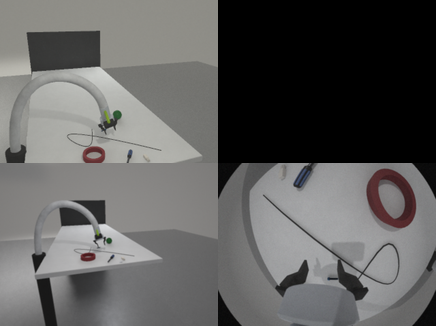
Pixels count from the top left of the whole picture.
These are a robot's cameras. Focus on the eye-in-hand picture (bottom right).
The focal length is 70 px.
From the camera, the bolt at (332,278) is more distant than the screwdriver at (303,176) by 3.7 in.
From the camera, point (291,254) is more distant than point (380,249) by 2.8 in.
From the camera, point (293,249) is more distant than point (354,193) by 3.2 in.
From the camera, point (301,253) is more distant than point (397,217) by 3.5 in.
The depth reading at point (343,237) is 5.2 in.
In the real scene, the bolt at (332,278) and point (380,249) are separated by 5.4 in, point to point.
